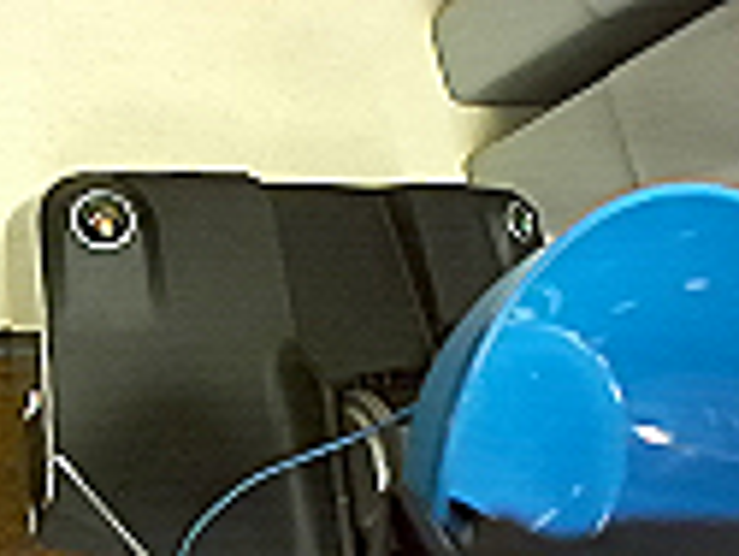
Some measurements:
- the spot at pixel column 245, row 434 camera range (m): 0.464
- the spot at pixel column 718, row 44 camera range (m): 0.795
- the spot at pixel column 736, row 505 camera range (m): 0.189
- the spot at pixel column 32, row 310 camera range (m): 0.432
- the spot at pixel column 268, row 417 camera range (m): 0.478
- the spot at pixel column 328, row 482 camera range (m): 0.459
